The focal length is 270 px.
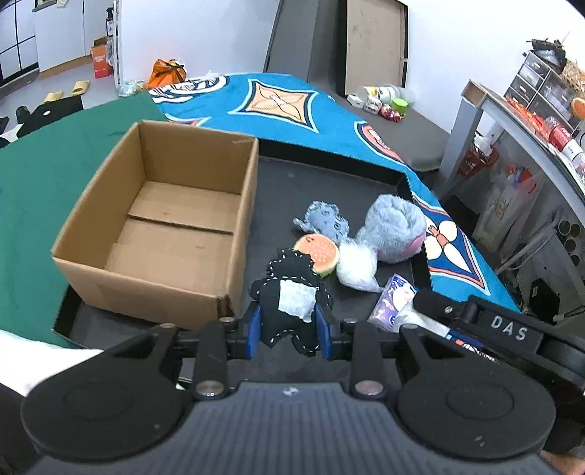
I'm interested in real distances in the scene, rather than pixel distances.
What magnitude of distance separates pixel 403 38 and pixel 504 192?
675 millimetres

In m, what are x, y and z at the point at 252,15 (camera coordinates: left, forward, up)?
(0.216, 1.149, 1.319)

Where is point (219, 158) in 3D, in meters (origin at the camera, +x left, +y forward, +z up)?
(0.084, 0.307, 0.101)

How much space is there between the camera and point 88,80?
1.292 m

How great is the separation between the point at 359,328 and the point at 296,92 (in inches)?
24.89

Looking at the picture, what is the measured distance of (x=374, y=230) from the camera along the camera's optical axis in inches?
12.61

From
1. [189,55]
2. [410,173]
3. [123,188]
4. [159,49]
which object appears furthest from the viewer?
[189,55]

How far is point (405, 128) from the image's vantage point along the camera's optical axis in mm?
707

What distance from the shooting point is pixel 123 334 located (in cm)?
22.2

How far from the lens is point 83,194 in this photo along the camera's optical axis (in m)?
0.191

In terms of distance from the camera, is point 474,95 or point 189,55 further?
point 189,55

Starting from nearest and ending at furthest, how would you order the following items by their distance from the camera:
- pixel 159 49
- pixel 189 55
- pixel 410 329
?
pixel 410 329 → pixel 159 49 → pixel 189 55

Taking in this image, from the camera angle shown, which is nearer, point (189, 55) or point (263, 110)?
point (263, 110)

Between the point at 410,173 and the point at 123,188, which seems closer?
the point at 123,188

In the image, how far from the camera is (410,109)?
83.4 cm

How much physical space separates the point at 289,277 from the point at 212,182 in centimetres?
23.2

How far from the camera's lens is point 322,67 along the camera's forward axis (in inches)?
27.34

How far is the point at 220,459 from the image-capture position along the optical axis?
37mm

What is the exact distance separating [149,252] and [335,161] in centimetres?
30.4

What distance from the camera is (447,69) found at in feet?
2.240

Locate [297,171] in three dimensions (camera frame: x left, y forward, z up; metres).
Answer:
(-0.011, 0.411, 0.110)

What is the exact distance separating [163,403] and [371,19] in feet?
3.368

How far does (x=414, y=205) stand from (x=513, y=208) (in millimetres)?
506
